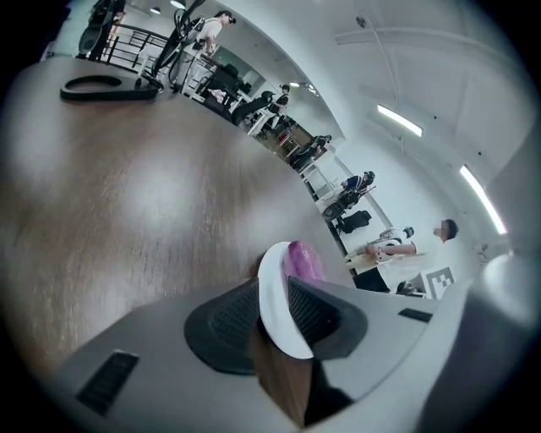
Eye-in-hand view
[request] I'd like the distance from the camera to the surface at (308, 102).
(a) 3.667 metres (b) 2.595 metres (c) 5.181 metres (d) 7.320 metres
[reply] a
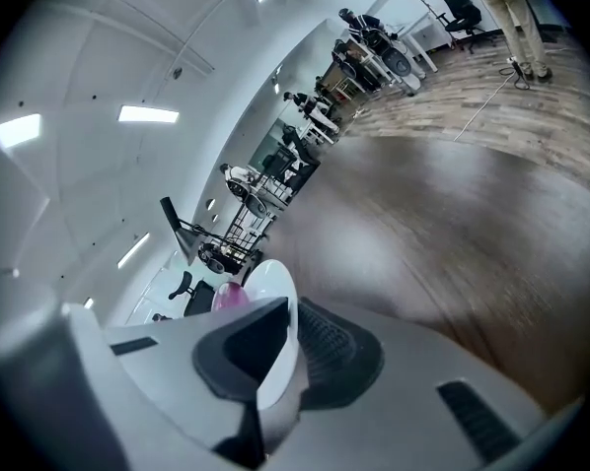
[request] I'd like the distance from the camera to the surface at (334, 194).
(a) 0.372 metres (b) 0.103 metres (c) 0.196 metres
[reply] a
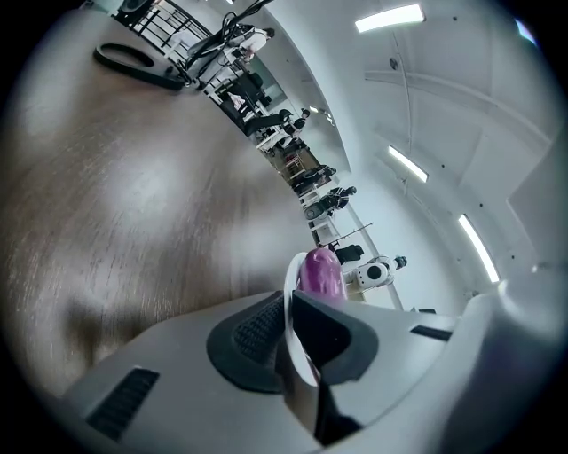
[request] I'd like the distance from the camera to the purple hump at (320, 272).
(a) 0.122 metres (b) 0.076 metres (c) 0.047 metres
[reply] a
